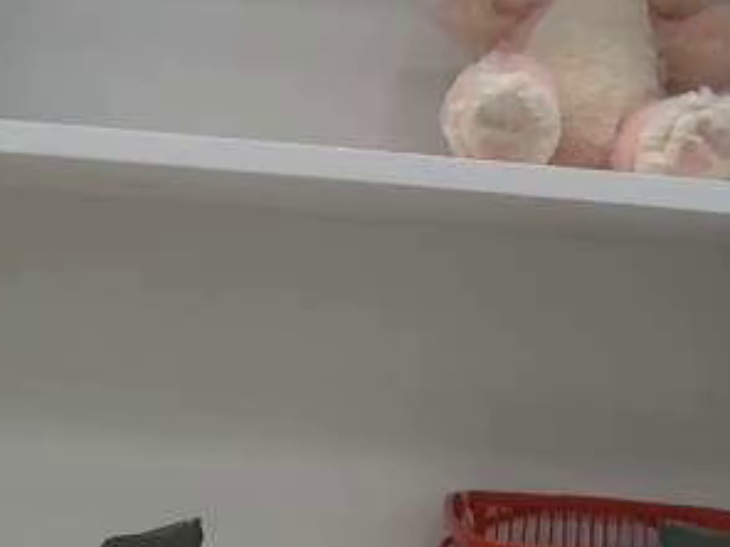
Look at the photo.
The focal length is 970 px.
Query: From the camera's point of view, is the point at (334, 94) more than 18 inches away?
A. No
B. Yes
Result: B
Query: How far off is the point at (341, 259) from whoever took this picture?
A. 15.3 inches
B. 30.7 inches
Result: B
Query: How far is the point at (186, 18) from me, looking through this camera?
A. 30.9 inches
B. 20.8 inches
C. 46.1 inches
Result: A
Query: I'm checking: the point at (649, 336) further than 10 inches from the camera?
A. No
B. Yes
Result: B
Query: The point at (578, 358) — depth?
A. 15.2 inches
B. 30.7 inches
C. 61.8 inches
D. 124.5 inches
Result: B
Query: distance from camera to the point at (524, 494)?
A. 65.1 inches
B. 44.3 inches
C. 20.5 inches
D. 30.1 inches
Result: D
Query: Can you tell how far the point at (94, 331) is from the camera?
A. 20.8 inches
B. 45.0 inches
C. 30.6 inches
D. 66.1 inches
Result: C
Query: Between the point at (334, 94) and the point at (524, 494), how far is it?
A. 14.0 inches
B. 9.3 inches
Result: A
